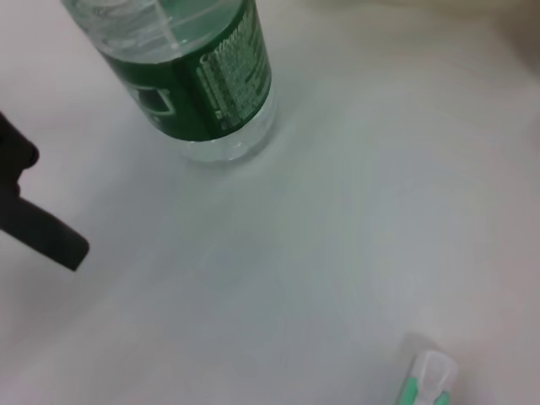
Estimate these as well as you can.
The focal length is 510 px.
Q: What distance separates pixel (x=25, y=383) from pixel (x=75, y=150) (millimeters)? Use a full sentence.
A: In the real scene, pixel (x=25, y=383) and pixel (x=75, y=150) are separated by 108 mm, point to point.
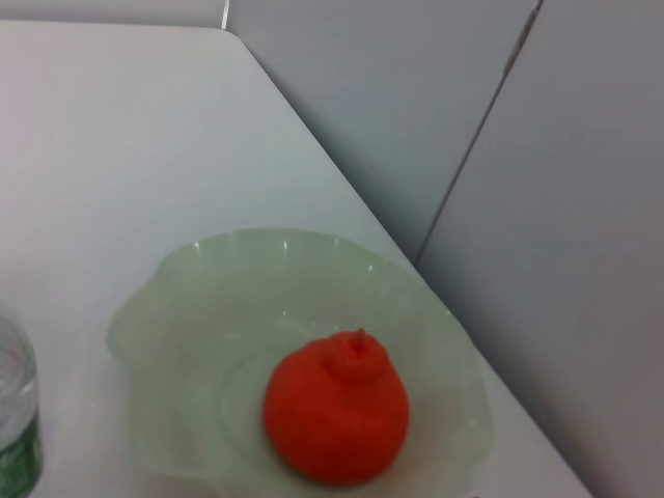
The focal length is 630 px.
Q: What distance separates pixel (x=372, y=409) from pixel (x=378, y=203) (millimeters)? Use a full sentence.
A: In the real scene, pixel (x=372, y=409) and pixel (x=378, y=203) are separated by 293 mm, point to point.
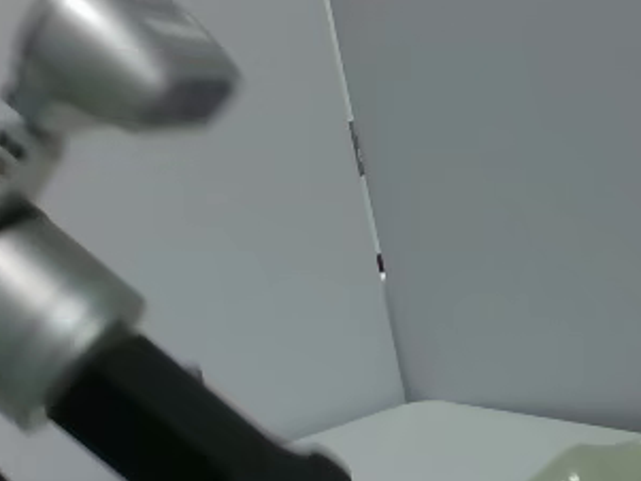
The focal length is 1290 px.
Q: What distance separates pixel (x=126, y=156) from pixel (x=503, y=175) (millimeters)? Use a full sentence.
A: In the real scene, pixel (x=126, y=156) and pixel (x=503, y=175) are separated by 266 mm, point to point.
